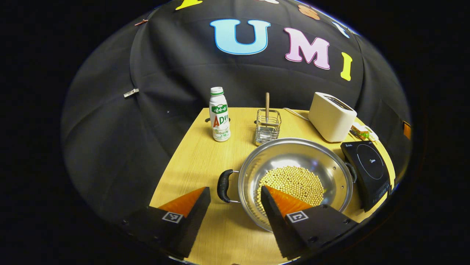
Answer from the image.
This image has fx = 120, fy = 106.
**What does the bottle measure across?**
The real width of the bottle is roughly 0.057 metres.

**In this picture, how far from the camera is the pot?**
The range from the camera to the pot is 0.291 metres.

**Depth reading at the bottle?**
The distance from the camera to the bottle is 0.334 metres.

